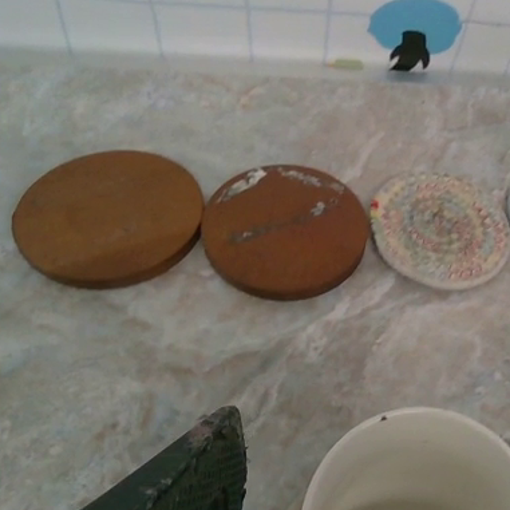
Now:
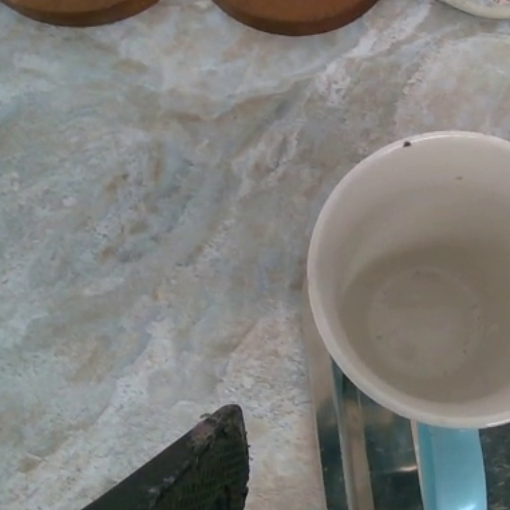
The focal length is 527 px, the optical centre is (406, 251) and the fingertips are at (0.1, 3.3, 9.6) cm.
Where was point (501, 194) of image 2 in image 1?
[459, 456]
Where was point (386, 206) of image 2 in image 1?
[362, 466]
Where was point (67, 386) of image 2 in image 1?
out of view
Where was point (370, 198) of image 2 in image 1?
[350, 462]
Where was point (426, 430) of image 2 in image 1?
out of view
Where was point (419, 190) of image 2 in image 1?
[391, 452]
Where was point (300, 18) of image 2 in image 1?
[287, 288]
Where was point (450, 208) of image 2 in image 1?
[416, 465]
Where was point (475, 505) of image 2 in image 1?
out of view
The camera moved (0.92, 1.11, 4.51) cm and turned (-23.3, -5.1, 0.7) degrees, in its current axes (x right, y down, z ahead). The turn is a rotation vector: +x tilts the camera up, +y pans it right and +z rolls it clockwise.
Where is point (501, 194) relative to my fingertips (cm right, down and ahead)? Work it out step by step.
Match in image 1: (459, 456)
Lens distortion: small
With the camera's turn undone = (459, 456) rotated by (23.3, 5.1, -0.7) degrees = (503, 232)
Disparity in y = 232 − 194 = 38 px
Pixels from centre = 232 − 251 = -19 px
Depth = (focal length × move down − pixels from centre × move ahead) / disparity = (527 × 1.11 − (-19) × 4.51) / 38 = (584.97 − (-85.69)) / 38 = 670.66 / 38 = 17.6 cm
Right of the camera = (x − centre x) × depth / focal length = (501 − 406) × 17.6 / 527 = 3.2 cm
Down from the camera = (y − centre y) × depth / focal length = (194 − 251) × 17.6 / 527 = -1.9 cm
Offset = (right, down, depth) − fingertips = (3.2, -1.9, 17.6) − (0.1, 3.3, 9.6) = (3.1, -5.2, 8.0) cm
Between the fingers? no
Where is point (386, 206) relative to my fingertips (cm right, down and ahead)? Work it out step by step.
Match in image 1: (362, 466)
Lens distortion: small
With the camera's turn undone = (362, 466) rotated by (23.3, 5.1, -0.7) degrees = (412, 241)
Disparity in y = 241 − 206 = 35 px
Pixels from centre = 241 − 251 = -10 px
Depth = (focal length × move down − pixels from centre × move ahead) / disparity = (527 × 1.11 − (-10) × 4.51) / 35 = (584.97 − (-45.1)) / 35 = 630.07 / 35 = 18.0 cm
Right of the camera = (x − centre x) × depth / focal length = (386 − 406) × 18.0 / 527 = -0.7 cm
Down from the camera = (y − centre y) × depth / focal length = (206 − 251) × 18.0 / 527 = -1.5 cm
Offset = (right, down, depth) − fingertips = (-0.7, -1.5, 18.0) − (0.1, 3.3, 9.6) = (-0.8, -4.8, 8.4) cm
Between the fingers? no
